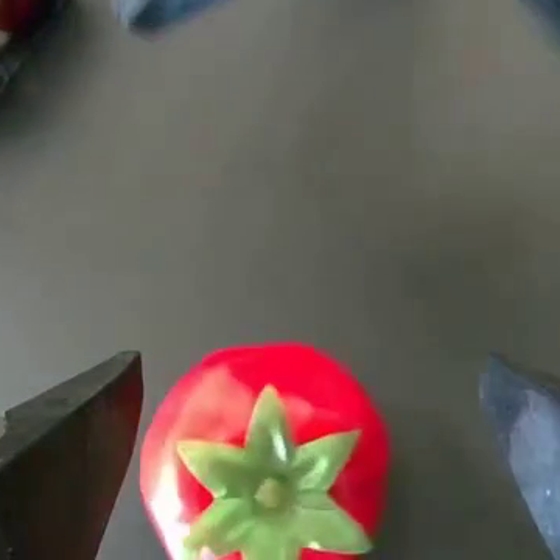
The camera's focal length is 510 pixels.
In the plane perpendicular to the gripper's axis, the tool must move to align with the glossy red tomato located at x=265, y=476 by 1.1 cm to the left and 2.2 cm down.
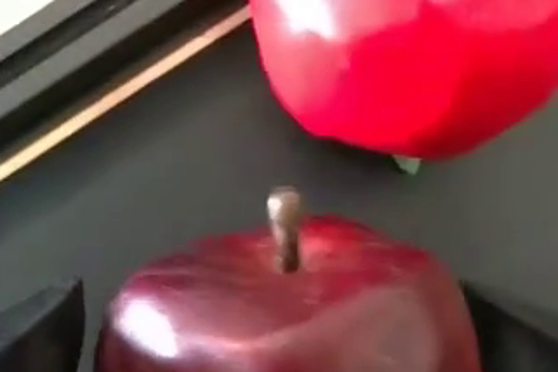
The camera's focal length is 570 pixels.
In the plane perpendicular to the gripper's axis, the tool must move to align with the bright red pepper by 2.4 cm to the right and 5.4 cm up.
